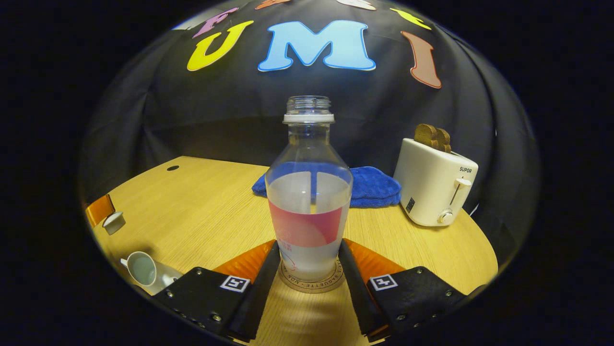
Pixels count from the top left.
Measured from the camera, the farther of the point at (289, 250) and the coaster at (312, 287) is the coaster at (312, 287).
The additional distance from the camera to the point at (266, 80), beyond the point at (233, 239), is 19 cm.
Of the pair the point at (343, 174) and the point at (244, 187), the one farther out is the point at (244, 187).
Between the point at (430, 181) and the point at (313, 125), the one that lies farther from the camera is the point at (430, 181).
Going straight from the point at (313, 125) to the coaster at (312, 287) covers 18 cm.
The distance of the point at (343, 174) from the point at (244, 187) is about 34 cm.
